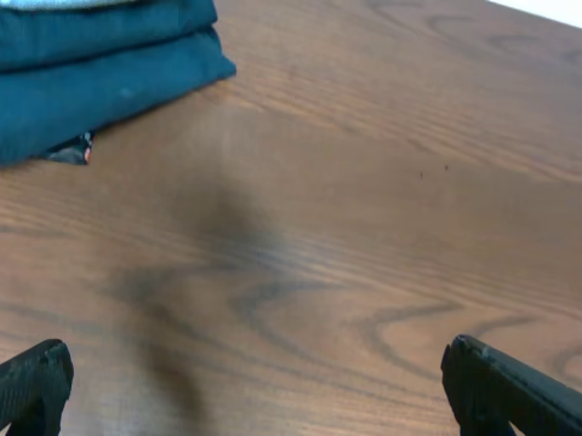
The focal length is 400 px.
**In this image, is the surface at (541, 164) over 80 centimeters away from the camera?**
No.

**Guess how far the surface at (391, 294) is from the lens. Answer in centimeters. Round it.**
Roughly 37 centimeters.

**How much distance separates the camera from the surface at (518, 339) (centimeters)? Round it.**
Roughly 39 centimeters.

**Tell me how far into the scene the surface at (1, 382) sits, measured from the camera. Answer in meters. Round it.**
Roughly 0.07 meters.

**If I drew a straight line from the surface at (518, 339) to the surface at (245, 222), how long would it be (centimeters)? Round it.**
Roughly 28 centimeters.

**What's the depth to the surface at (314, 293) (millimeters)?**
Roughly 353 millimeters.

